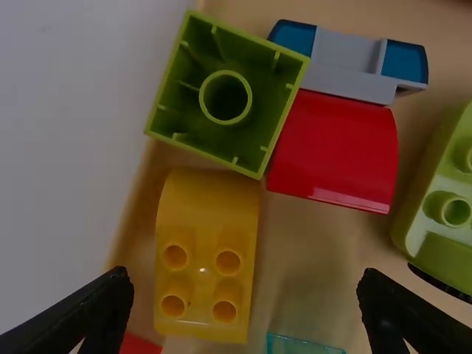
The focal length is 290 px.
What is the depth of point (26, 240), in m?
0.117
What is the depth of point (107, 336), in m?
0.081
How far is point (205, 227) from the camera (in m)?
0.091
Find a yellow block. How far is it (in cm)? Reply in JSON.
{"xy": [206, 254], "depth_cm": 9.1}
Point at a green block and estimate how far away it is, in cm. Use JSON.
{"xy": [283, 96], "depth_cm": 7.1}
